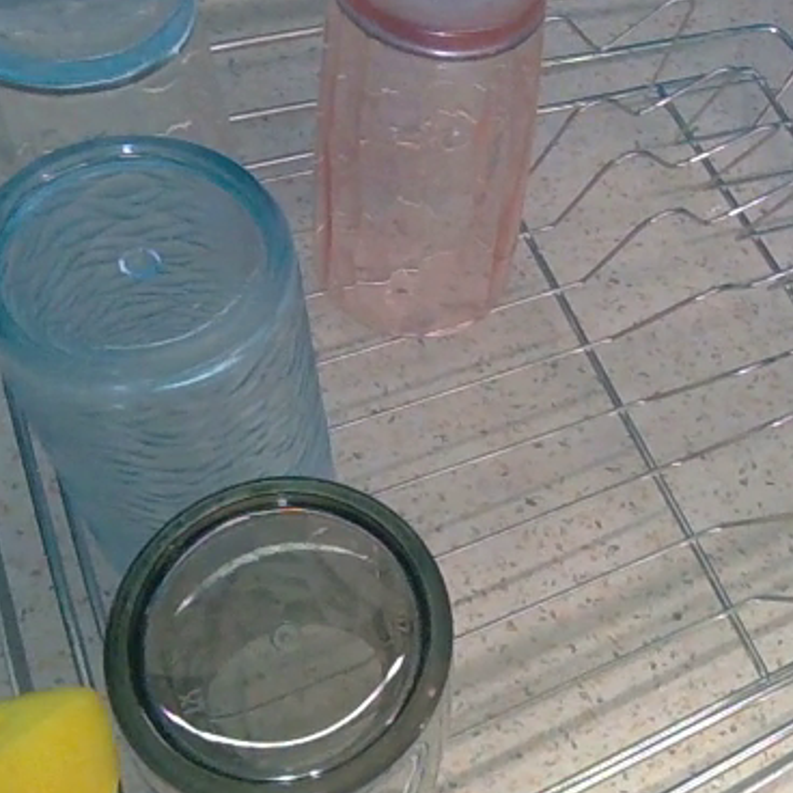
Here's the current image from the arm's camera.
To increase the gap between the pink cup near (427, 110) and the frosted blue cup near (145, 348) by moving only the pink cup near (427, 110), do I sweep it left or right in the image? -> right
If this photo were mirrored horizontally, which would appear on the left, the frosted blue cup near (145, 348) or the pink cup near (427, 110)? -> the pink cup
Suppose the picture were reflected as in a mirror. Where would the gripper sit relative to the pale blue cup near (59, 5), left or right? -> left
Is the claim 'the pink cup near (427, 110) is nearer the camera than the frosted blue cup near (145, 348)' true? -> no
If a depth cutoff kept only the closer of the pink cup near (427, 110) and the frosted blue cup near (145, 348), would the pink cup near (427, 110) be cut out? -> yes
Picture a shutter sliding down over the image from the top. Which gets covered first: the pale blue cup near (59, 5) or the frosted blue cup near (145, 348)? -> the pale blue cup
